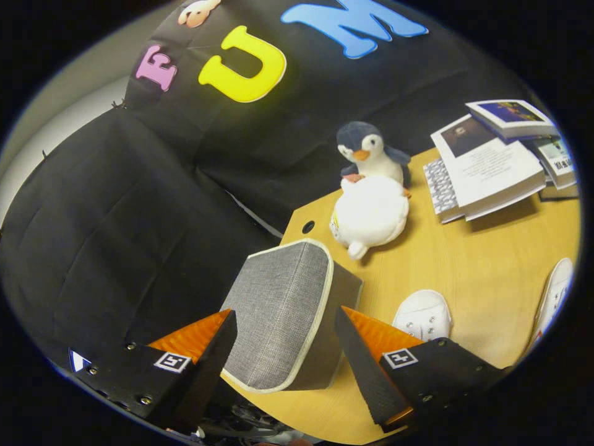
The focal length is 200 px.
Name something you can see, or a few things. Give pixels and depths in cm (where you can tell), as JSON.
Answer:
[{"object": "plush penguin", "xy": [369, 155], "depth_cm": 37.5}, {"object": "wooden table", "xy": [471, 266]}, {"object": "white plush toy", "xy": [370, 214], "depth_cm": 35.8}, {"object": "grey storage box", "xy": [283, 310], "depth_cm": 22.6}]

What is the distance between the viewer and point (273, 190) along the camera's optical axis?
0.93 m

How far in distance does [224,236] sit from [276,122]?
68.5 centimetres

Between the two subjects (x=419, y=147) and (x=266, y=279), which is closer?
(x=266, y=279)

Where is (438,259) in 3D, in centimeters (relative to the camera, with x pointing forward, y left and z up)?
(29.0, -25.1, -6.9)

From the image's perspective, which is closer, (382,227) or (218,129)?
(382,227)

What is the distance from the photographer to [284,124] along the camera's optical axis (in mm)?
624

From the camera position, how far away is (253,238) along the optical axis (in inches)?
43.38

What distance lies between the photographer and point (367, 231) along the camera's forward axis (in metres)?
0.37

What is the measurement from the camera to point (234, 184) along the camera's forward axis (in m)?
1.00

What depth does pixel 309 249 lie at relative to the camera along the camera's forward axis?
0.935 ft

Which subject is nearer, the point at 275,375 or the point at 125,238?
the point at 275,375

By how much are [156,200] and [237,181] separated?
43.2 centimetres

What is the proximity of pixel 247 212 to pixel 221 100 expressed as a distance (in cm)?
70.4

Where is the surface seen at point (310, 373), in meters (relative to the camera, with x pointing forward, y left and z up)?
(0.195, -0.022, -0.226)

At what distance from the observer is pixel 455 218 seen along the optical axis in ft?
1.01

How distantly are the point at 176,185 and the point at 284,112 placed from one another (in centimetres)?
69.7

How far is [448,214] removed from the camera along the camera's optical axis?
29.6 centimetres
